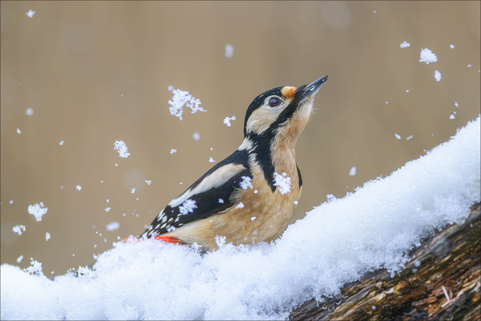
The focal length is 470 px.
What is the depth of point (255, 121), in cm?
31.0
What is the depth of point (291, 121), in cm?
29.8
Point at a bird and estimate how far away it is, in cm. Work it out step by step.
Pixel: (246, 179)
Opposite edges: (193, 244), (327, 75)
Size in the image = sqrt((327 - 193)^2 + (244 - 75)^2) = 216 px
Real size: about 13.8 cm
Depth = focal length * real size / size in the image = 470 * 13.8 / 216 = 30.0 cm
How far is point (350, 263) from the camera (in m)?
0.218
